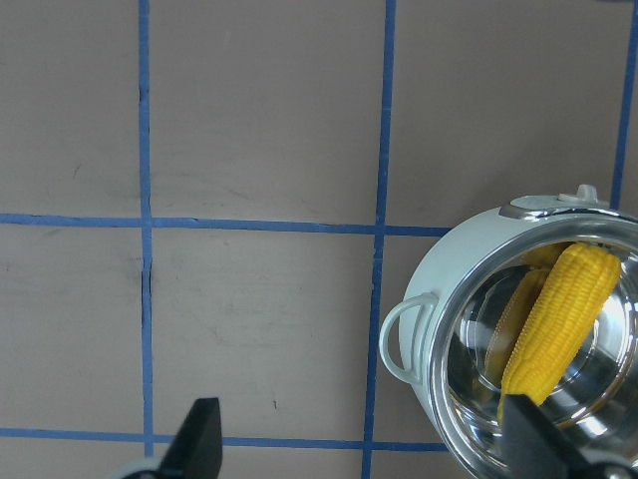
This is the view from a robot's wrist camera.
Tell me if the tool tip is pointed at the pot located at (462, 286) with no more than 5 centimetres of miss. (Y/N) N
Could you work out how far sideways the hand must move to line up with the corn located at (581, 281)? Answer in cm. Right 20.8 centimetres
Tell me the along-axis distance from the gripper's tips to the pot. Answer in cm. 18.5 centimetres
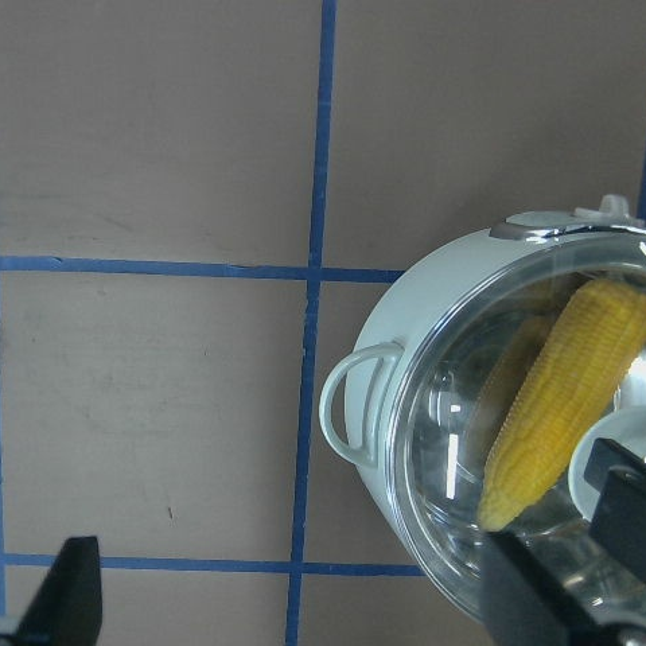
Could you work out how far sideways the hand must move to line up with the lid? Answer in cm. Right 15.1 centimetres
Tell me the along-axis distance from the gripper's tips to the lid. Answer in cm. 28.1 centimetres
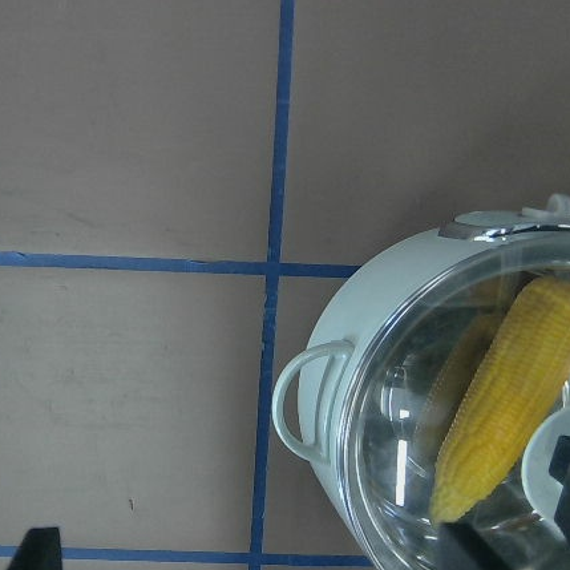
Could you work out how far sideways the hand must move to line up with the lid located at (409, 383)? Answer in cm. Right 14.3 centimetres
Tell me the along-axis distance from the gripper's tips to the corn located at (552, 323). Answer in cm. 22.4 centimetres
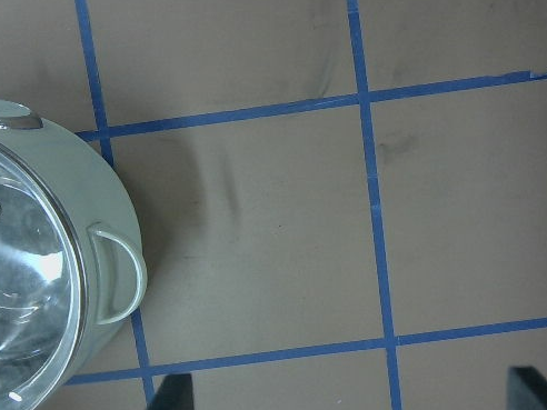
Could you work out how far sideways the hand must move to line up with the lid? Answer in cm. Left 26.7 centimetres
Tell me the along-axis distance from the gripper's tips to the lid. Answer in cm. 28.3 centimetres
